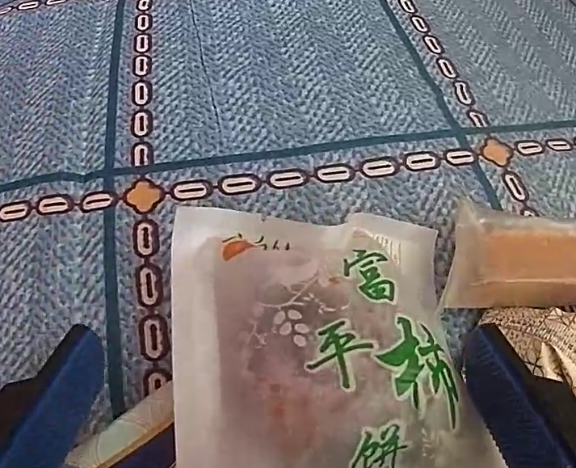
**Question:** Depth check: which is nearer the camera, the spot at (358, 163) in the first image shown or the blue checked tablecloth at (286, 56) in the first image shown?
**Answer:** spot at (358, 163) in the first image shown

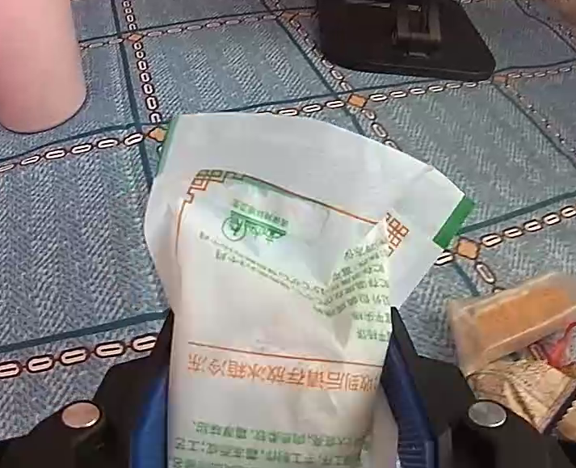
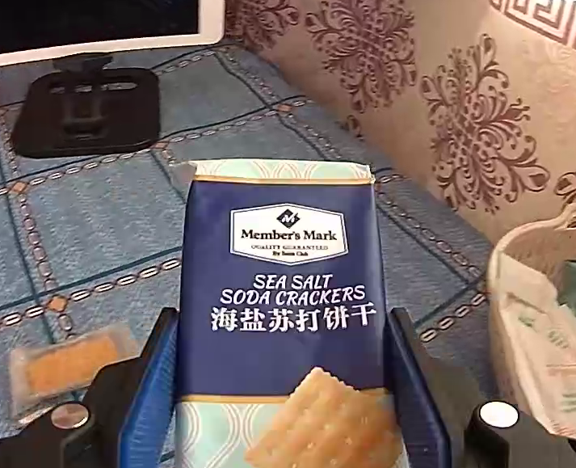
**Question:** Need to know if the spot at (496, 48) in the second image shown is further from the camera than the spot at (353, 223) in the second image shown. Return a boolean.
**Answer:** true

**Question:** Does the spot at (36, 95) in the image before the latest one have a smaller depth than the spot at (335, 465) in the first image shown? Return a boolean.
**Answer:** false

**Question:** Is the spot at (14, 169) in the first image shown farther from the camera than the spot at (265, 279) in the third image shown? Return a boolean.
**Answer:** true

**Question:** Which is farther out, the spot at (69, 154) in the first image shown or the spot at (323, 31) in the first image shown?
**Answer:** spot at (323, 31) in the first image shown

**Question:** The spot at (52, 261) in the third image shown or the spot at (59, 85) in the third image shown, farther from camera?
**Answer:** spot at (59, 85) in the third image shown

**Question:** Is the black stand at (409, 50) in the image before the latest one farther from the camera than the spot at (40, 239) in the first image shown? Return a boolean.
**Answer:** true

